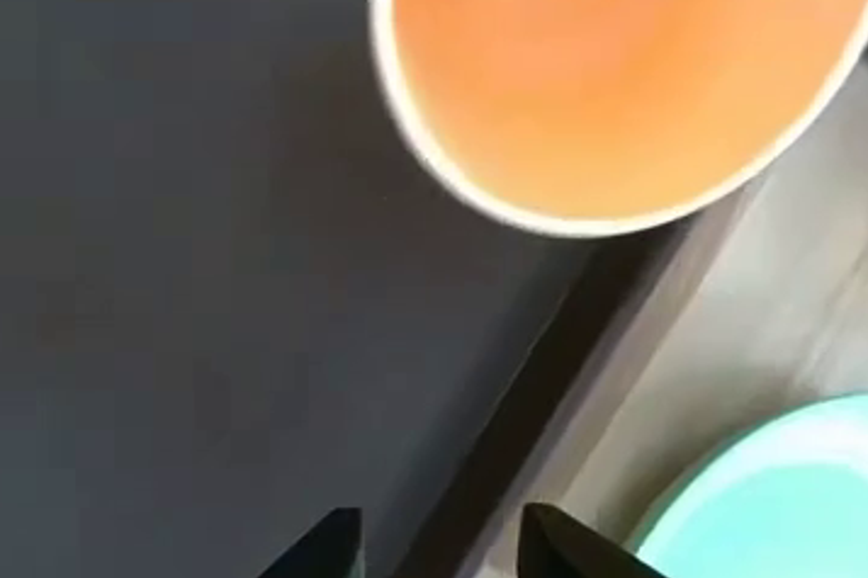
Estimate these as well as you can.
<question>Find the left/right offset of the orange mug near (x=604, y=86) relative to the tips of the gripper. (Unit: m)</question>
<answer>right by 0.042</answer>
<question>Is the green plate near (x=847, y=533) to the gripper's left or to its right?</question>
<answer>right</answer>
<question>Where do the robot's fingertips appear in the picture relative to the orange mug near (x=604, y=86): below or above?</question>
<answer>below</answer>
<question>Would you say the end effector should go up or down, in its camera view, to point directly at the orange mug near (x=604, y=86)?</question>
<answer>up</answer>
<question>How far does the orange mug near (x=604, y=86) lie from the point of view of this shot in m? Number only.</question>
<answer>0.168</answer>
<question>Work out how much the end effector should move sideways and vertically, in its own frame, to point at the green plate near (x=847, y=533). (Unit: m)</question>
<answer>right by 0.226, down by 0.137</answer>
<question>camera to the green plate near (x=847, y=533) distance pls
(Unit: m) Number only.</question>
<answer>0.379</answer>
